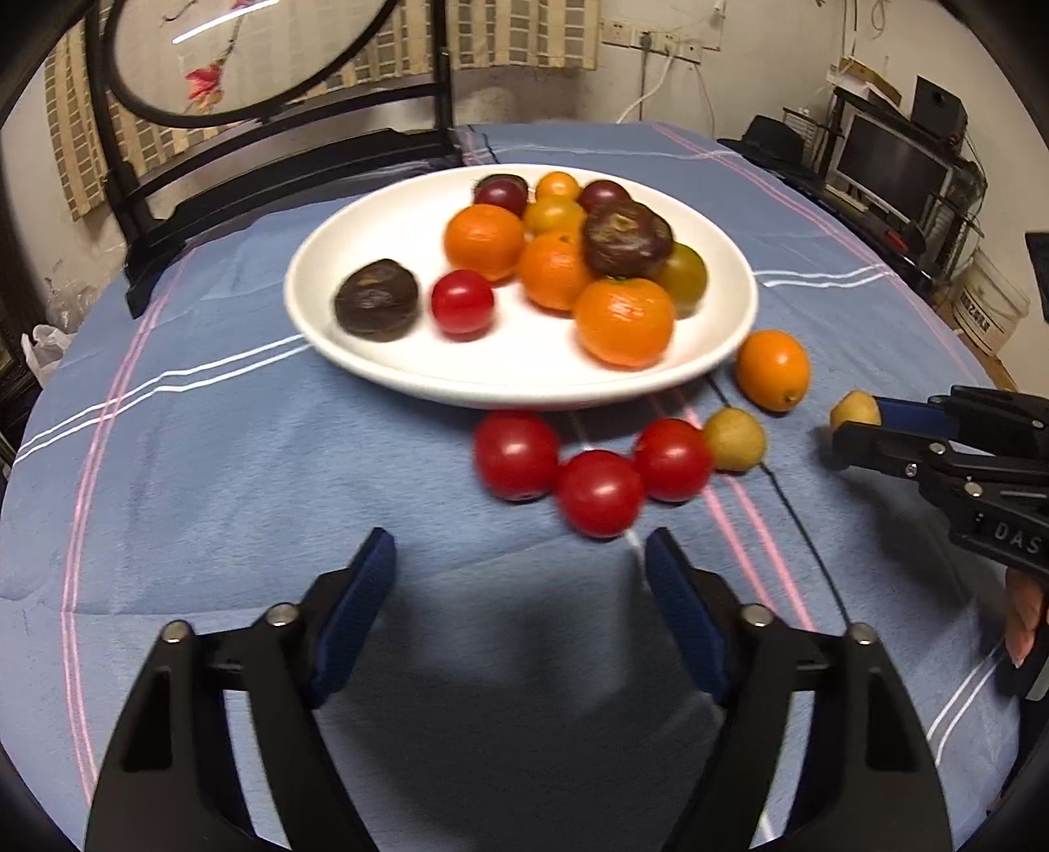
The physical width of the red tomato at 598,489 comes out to 1.1 inches.
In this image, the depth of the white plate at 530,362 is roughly 6.8 inches.
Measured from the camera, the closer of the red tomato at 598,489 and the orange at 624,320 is the red tomato.
